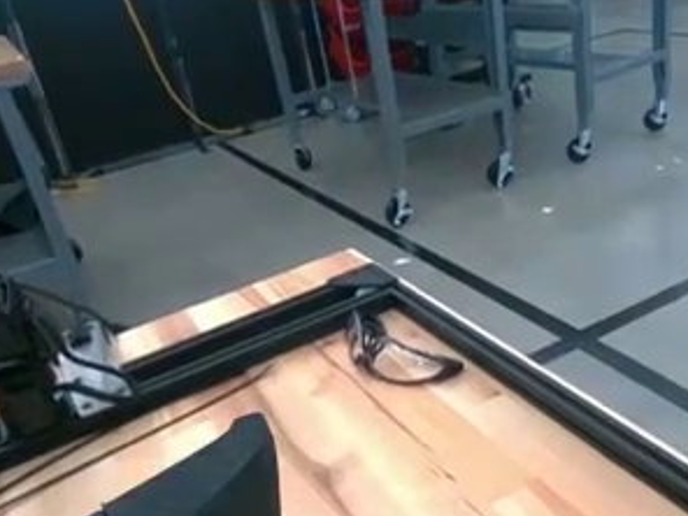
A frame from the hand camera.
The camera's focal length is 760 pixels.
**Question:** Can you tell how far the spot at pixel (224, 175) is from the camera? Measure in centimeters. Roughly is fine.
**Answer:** 423 cm

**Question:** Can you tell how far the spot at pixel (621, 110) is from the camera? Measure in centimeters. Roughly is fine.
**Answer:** 406 cm

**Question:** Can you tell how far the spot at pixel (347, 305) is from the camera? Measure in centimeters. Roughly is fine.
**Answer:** 81 cm

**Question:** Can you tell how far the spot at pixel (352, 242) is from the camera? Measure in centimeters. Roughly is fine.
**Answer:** 312 cm

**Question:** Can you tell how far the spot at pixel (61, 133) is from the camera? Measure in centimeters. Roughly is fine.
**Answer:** 434 cm

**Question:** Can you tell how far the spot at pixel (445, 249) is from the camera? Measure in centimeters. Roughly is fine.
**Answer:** 292 cm

